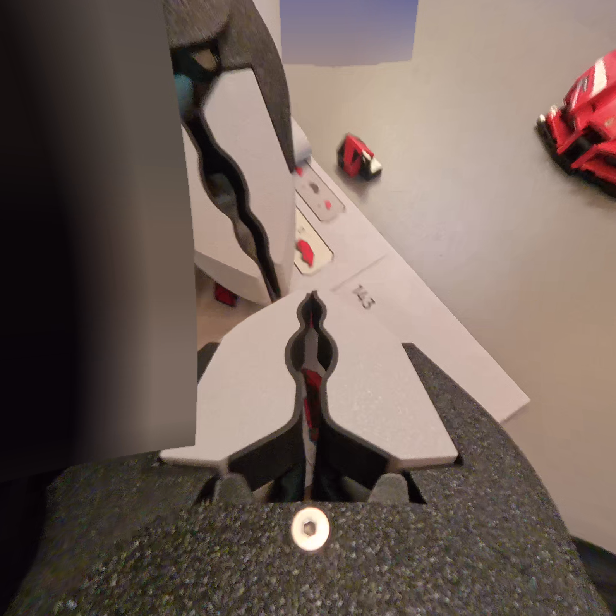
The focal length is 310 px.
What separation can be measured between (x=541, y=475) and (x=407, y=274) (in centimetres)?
10.1

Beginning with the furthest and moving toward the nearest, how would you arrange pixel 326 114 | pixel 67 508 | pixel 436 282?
pixel 326 114 > pixel 436 282 > pixel 67 508

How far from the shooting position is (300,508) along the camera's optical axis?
0.171 ft

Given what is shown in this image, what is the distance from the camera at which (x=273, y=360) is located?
0.09 meters

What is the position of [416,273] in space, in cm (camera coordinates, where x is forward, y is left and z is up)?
(15.8, -5.6, 1.7)

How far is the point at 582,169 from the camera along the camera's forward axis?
15.9cm

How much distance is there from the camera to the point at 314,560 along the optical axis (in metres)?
0.05

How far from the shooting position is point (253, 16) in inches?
4.86

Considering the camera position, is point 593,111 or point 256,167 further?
point 593,111

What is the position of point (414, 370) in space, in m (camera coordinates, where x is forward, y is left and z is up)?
(0.085, -0.030, -0.017)

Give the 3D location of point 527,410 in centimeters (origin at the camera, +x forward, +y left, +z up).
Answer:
(12.8, -9.2, -4.3)

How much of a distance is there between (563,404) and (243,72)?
0.19m

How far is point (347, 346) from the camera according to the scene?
0.310 ft

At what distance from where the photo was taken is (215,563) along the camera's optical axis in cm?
4.6

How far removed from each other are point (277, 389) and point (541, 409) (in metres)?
0.12

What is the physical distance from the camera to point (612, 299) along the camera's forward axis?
139 mm

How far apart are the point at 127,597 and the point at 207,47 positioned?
0.515 feet

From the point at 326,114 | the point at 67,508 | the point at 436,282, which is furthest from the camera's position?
the point at 326,114

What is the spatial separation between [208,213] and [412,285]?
0.10 meters

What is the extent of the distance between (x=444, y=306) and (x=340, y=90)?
16.6cm

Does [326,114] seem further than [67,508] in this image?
Yes

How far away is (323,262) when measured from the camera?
0.550 ft
